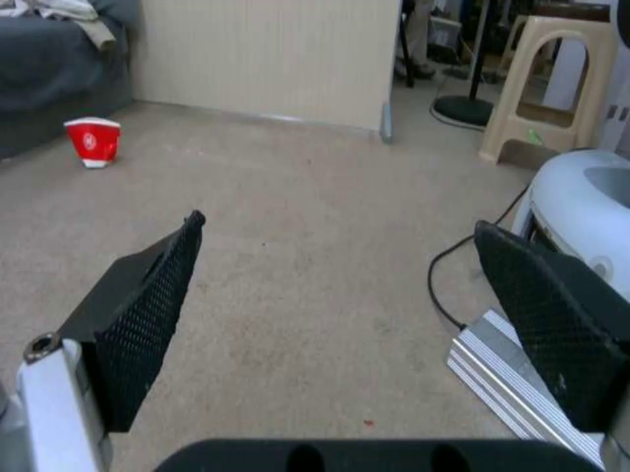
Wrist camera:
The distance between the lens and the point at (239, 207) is 34.3 inches.
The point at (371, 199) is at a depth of 37.8 inches.
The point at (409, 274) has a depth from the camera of 27.9 inches.
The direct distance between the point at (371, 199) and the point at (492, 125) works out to 25.8 inches.
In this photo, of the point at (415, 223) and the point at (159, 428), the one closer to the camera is the point at (159, 428).
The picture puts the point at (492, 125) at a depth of 49.4 inches.
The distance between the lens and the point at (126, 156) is 41.6 inches.
